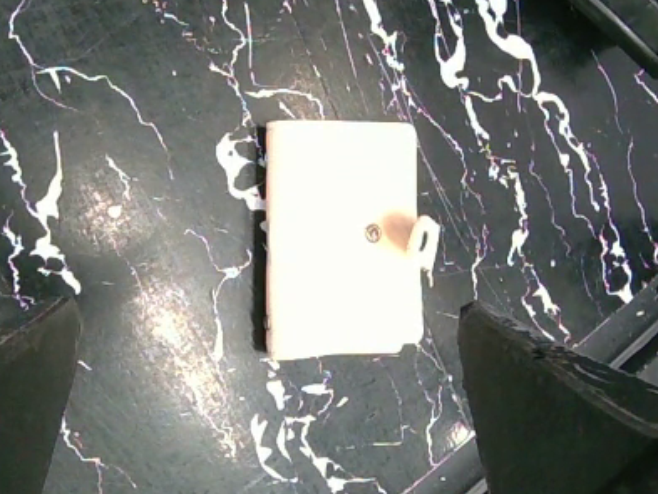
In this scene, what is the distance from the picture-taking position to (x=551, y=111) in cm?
37.8

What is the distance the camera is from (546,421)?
0.342ft

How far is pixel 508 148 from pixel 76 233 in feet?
0.759

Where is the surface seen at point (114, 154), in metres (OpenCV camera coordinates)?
(-0.088, -0.038, 0.260)

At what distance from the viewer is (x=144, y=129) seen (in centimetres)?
26.5

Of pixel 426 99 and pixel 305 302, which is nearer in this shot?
pixel 305 302

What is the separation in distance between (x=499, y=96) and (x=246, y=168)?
0.503 feet

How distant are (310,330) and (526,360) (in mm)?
183

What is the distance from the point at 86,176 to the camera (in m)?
0.254

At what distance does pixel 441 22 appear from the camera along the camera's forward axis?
0.337 m

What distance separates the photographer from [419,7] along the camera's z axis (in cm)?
33.0

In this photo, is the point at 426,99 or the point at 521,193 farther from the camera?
the point at 521,193

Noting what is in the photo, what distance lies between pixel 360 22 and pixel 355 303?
13.4 centimetres

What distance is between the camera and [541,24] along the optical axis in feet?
1.217

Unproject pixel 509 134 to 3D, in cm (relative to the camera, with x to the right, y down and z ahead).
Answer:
(9.8, -6.1, 36.3)

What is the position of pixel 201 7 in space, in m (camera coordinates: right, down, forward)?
(-0.055, -0.103, 0.274)

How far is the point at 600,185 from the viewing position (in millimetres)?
401

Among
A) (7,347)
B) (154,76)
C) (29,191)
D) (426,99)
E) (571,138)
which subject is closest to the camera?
(7,347)

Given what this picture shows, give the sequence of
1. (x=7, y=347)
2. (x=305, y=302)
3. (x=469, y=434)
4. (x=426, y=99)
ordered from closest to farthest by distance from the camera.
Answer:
1. (x=7, y=347)
2. (x=305, y=302)
3. (x=426, y=99)
4. (x=469, y=434)

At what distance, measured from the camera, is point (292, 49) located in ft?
0.973

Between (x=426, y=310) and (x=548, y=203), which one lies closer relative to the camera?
(x=426, y=310)

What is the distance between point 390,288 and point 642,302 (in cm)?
20.6

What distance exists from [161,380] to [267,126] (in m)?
0.119
